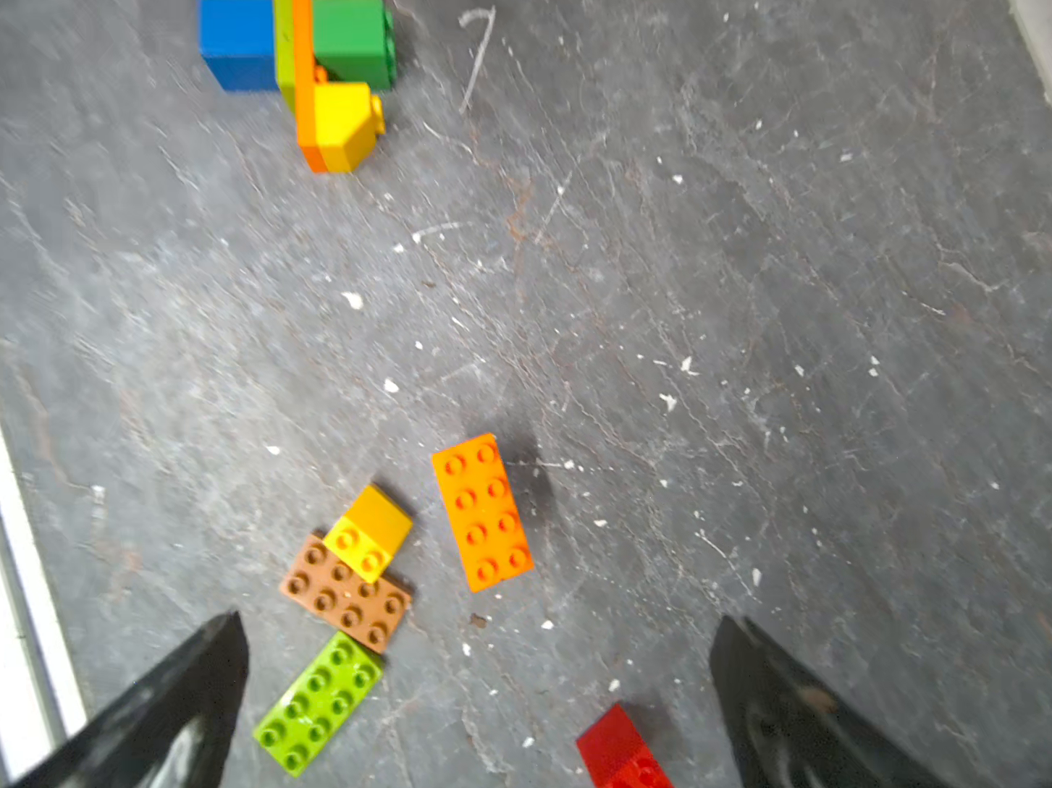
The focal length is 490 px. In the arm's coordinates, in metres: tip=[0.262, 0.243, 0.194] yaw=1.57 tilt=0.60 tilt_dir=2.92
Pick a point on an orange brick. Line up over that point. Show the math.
Orange brick: pixel (481, 512)
Where the gripper would land: (447, 511)
Error right in the picture ≈ 0.016 m
Error up in the picture ≈ 0.000 m
Picture right, in the arm's axes = (cos(yaw), sin(yaw)) = (cos(1.57), sin(1.57)) = (0.001, 1.000)
Picture up, in the arm's axes = (-sin(yaw), cos(yaw)) = (-1.000, 0.001)
Move = error right * picture right + error up * picture up = 0.016 * (0.001, 1.000) + 0.000 * (-1.000, 0.001) = (0.000, 0.016) m
Goal = tip + move = (0.262, 0.243) + (0.000, 0.016) = (0.262, 0.259) m
Length of the move = sqrt(0.000^2 + 0.016^2) = 0.016 m
Lined up to begin with (within 0.02 m)? 0.016 < 0.02, so yes
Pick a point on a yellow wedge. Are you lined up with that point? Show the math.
Yellow wedge: pixel (367, 531)
Where the gripper would land: (447, 511)
Error right in the picture ≈ -0.039 m
Error up in the picture ≈ -0.012 m
Picture right, in the arm's axes = (cos(yaw), sin(yaw)) = (cos(1.57), sin(1.57)) = (0.001, 1.000)
Picture up, in the arm's axes = (-sin(yaw), cos(yaw)) = (-1.000, 0.001)
Move = error right * picture right + error up * picture up = -0.039 * (0.001, 1.000) + (-0.012) * (-1.000, 0.001) = (0.012, -0.039) m
Goal = tip + move = (0.262, 0.243) + (0.012, -0.039) = (0.274, 0.204) m
Length of the move = sqrt(0.012^2 + (-0.039)^2) = 0.041 m
Lined up (within 0.02 m)? 0.041 >= 0.02, so no
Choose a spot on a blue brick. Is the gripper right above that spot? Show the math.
Blue brick: pixel (232, 39)
Where the gripper would land: (447, 511)
Error right in the picture ≈ -0.116 m
Error up in the picture ≈ 0.225 m
Picture right, in the arm's axes = (cos(yaw), sin(yaw)) = (cos(1.57), sin(1.57)) = (0.001, 1.000)
Picture up, in the arm's axes = (-sin(yaw), cos(yaw)) = (-1.000, 0.001)
Move = error right * picture right + error up * picture up = -0.116 * (0.001, 1.000) + 0.225 * (-1.000, 0.001) = (-0.225, -0.116) m
Goal = tip + move = (0.262, 0.243) + (-0.225, -0.116) = (0.037, 0.127) m
Length of the move = sqrt((-0.225)^2 + (-0.116)^2) = 0.253 m
Lined up (within 0.02 m)? 0.253 >= 0.02, so no
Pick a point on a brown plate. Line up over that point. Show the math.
Brown plate: pixel (346, 595)
Where the gripper would land: (447, 511)
Error right in the picture ≈ -0.050 m
Error up in the picture ≈ -0.046 m
Picture right, in the arm's axes = (cos(yaw), sin(yaw)) = (cos(1.57), sin(1.57)) = (0.001, 1.000)
Picture up, in the arm's axes = (-sin(yaw), cos(yaw)) = (-1.000, 0.001)
Move = error right * picture right + error up * picture up = -0.050 * (0.001, 1.000) + (-0.046) * (-1.000, 0.001) = (0.046, -0.050) m
Goal = tip + move = (0.262, 0.243) + (0.046, -0.050) = (0.308, 0.193) m
Length of the move = sqrt(0.046^2 + (-0.050)^2) = 0.068 m
Lined up to begin with (within 0.02 m)? 0.068 >= 0.02, so no
